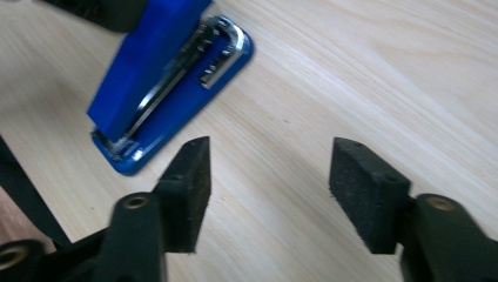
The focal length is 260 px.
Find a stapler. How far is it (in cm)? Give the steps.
Position in the image: (167, 92)
Edge pixels: (101, 82), (243, 32)
Span in the image = √((243 - 101)² + (82 - 32)²) = 151 px
True span ≈ 9.9 cm
Depth = focal length · true span / span in the image = 260 · 9.9 / 151 = 17.0 cm
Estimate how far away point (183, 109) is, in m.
0.177
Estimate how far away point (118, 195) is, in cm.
18.5
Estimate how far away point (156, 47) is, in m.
0.141
